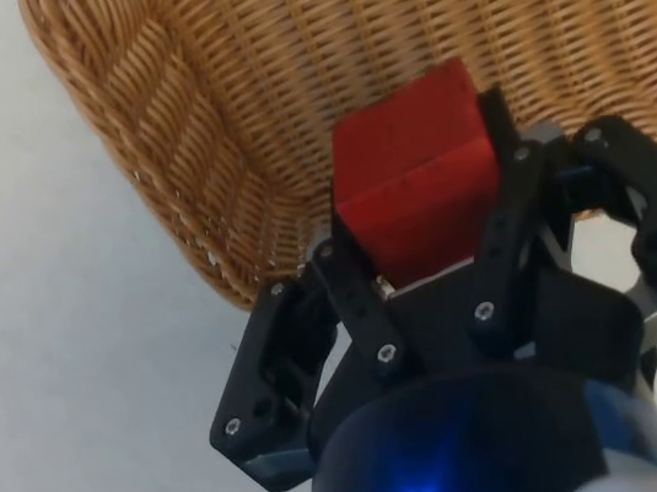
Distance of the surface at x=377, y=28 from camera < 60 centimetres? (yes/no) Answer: yes
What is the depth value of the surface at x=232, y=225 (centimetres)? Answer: 35.1 centimetres
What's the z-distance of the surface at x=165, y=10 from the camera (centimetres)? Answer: 32.5 centimetres
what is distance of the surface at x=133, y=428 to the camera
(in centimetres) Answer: 50.8 centimetres
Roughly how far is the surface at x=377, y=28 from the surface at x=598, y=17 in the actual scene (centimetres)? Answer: 9.4 centimetres
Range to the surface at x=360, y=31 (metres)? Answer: 0.327 metres
